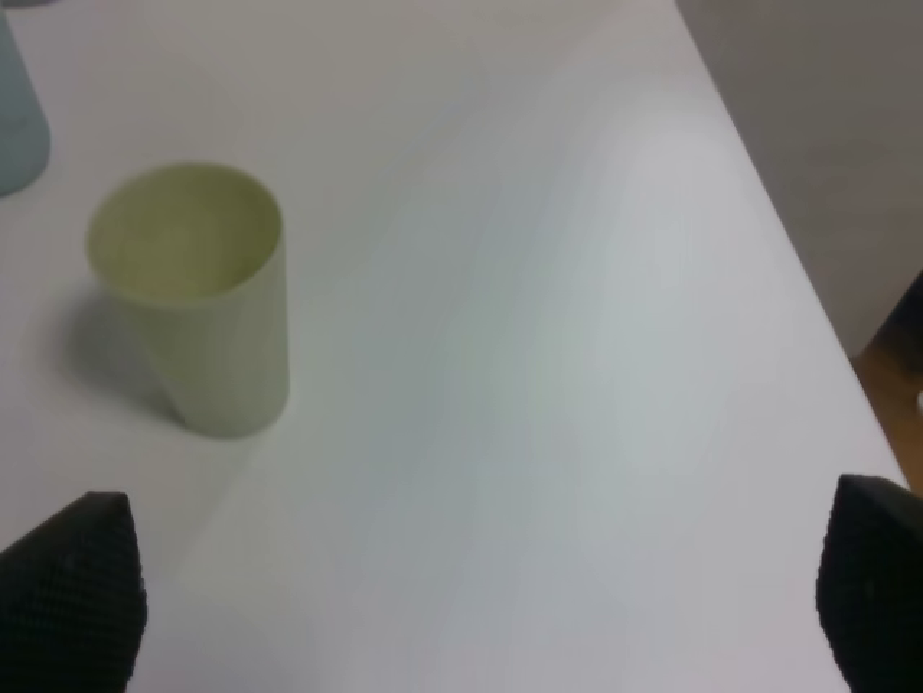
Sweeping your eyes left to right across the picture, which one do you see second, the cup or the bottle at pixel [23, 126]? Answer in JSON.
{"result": "the cup"}
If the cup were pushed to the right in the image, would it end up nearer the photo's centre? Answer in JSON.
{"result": "yes"}
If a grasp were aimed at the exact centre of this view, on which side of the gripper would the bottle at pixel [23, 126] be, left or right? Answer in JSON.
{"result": "left"}
